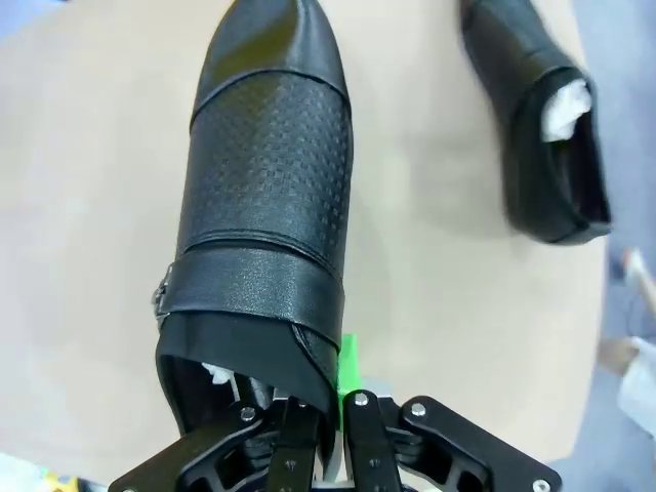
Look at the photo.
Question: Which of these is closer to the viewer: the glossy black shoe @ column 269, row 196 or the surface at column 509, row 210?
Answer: That would be the glossy black shoe @ column 269, row 196.

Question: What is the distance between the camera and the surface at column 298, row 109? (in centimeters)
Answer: Around 12.5 centimeters.

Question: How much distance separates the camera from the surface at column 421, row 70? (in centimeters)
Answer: The surface at column 421, row 70 sits about 28.7 centimeters away.

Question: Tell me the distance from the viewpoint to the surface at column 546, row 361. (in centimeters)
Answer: Around 33.0 centimeters.

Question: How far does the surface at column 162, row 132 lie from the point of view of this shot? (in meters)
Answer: Depth: 0.297 meters.

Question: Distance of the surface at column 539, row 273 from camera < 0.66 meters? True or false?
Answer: True.

